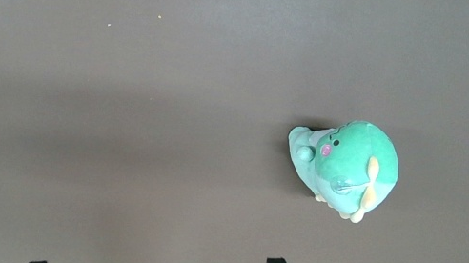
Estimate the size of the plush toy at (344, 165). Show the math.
Real size ≈ 12.6 cm
Edges: (340, 126), (350, 218)
Apparent size = √((350 − 340)² + (218 − 126)²) = 93 px
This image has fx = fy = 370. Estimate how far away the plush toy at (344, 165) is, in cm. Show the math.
Distance from the camera = focal length × real size ÷ apparent size = 370 × 12.6 ÷ 93 = 50.1 cm
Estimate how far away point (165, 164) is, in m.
0.65
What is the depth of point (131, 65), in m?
0.61
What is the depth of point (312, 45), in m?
0.59
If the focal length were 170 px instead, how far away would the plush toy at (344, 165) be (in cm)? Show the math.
Distance from the camera = focal length × real size ÷ apparent size = 170 × 12.6 ÷ 93 = 23.0 cm
